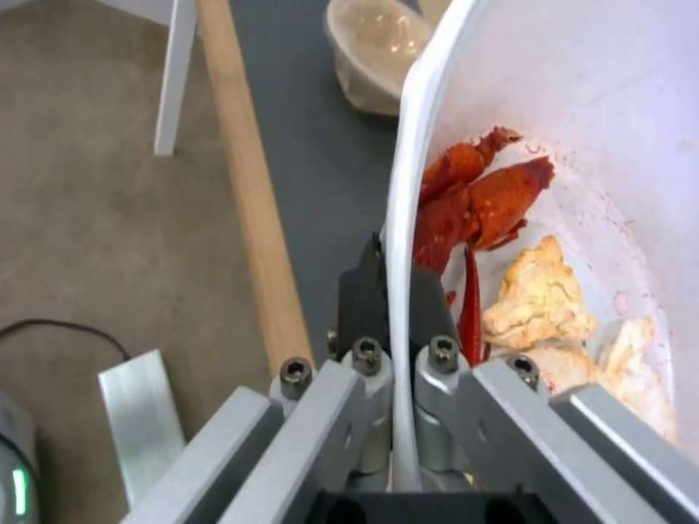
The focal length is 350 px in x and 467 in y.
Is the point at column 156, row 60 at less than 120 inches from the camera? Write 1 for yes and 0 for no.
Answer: 1
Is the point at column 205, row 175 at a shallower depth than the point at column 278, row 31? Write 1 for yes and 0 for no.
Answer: 0
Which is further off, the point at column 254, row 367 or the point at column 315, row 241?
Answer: point at column 254, row 367
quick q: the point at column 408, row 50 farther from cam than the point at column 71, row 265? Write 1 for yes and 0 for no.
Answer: 0
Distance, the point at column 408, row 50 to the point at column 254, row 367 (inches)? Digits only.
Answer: 32
